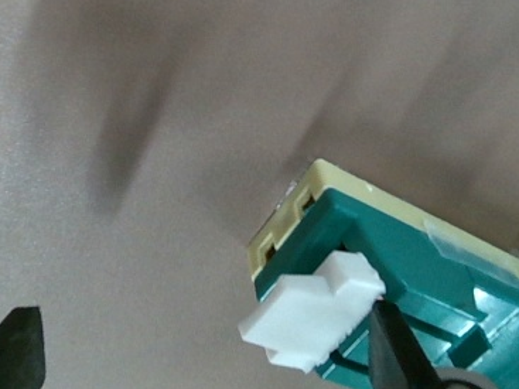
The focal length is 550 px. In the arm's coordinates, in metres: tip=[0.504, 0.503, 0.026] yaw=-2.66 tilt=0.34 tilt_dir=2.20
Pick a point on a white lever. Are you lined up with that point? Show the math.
White lever: pixel (313, 317)
Going straight down, the gripper lands at: (204, 253)
Error right in the picture ≈ 0.029 m
Error up in the picture ≈ 0.013 m (measured parallel to the ground, though from here the point appears below the landing spot)
Picture right, in the arm's axes = (cos(yaw), sin(yaw)) = (cos(-2.66), sin(-2.66)) = (-0.886, -0.463)
Picture up, in the arm's axes = (-sin(yaw), cos(yaw)) = (0.463, -0.886)
Move = error right × picture right + error up × picture up = 0.029 × (-0.886, -0.463) + 0.013 × (0.463, -0.886) = (-0.020, -0.025) m
Goal = tip + move = (0.504, 0.503) + (-0.020, -0.025) = (0.484, 0.478) m
Distance to move = √((-0.020)² + (-0.025)²) = 0.032 m
Lined up (within 0.02 m)? 0.032 ≥ 0.02, so no
